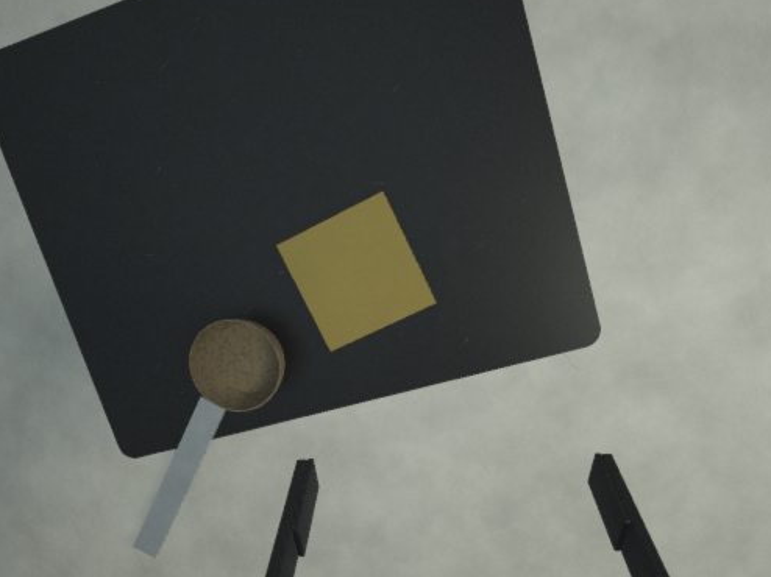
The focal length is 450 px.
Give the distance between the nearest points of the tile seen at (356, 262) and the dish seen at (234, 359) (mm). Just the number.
36
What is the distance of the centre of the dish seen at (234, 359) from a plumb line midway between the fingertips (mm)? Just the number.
192
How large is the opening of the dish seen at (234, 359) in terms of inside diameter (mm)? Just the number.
79
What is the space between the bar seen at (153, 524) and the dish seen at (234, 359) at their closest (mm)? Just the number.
19
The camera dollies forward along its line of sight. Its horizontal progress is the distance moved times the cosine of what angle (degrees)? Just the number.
78
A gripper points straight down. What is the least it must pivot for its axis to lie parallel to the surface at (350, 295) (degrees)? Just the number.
90
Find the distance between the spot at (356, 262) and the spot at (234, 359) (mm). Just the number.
145
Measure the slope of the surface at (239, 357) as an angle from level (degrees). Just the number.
0
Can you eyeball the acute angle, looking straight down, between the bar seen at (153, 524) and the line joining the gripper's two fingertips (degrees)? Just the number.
61
